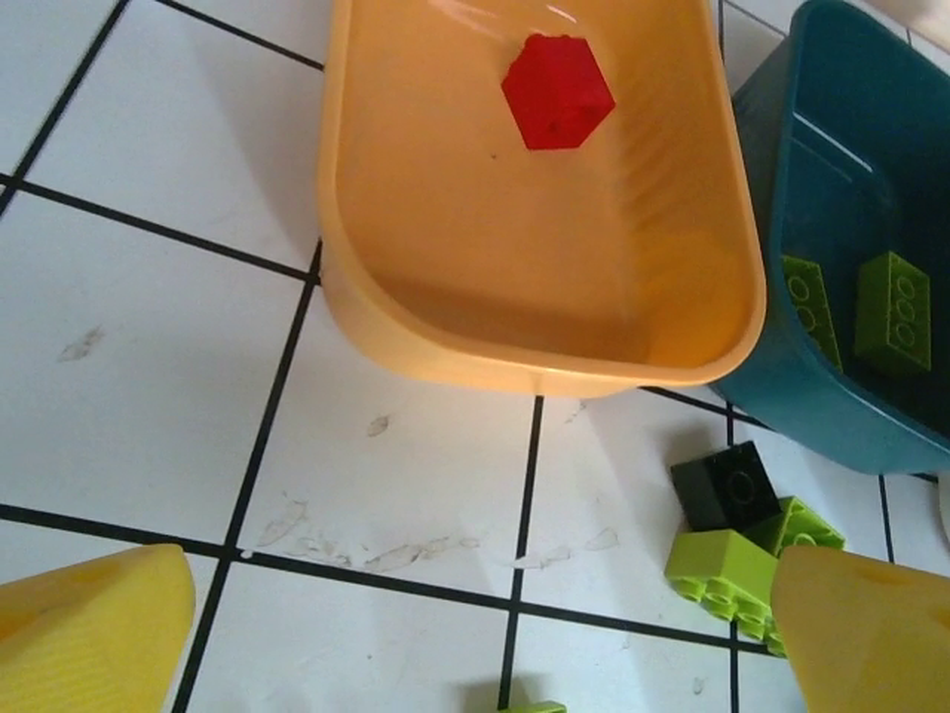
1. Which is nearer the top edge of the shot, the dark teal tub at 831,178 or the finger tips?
The dark teal tub at 831,178.
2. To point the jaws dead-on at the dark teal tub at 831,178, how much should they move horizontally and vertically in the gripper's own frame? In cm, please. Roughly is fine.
Right: 22 cm; up: 1 cm.
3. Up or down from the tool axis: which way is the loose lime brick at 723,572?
Down.
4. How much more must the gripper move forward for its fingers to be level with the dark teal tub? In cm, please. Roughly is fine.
31 cm.
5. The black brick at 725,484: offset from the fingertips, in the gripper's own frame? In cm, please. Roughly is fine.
Right: 10 cm; down: 8 cm; forward: 12 cm.
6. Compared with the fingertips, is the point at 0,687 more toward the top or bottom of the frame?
Bottom.
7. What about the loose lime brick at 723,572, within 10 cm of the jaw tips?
No.
